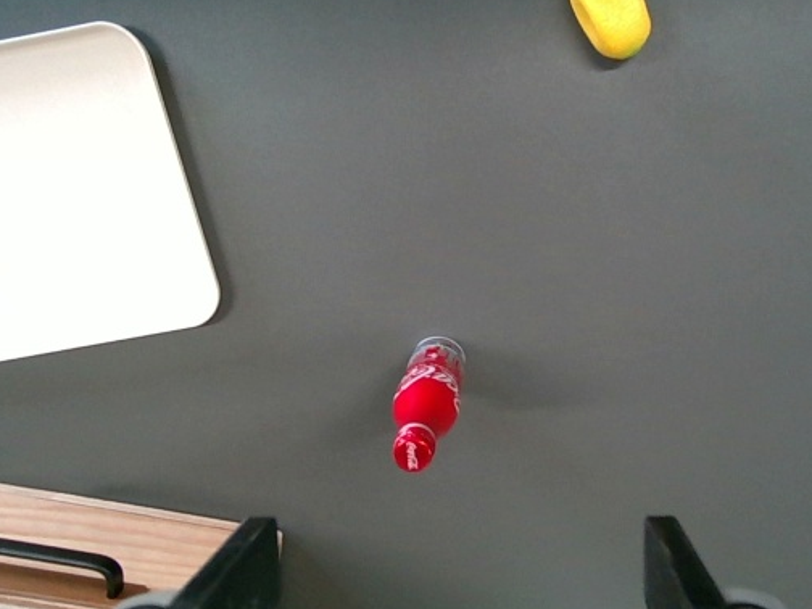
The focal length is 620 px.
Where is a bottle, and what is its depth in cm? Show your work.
Position in the image: (427, 398)
Opposite edges: (393, 400), (459, 408)
Size in pixels = √((459 − 393)² + (408 − 400)²) = 66 px
True size ≈ 5.1 cm
Distance = focal length × true size ÷ size in pixels = 620 × 5.1 ÷ 66 = 47.9 cm
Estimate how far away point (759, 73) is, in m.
0.521
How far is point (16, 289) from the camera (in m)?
0.560
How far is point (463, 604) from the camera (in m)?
0.649
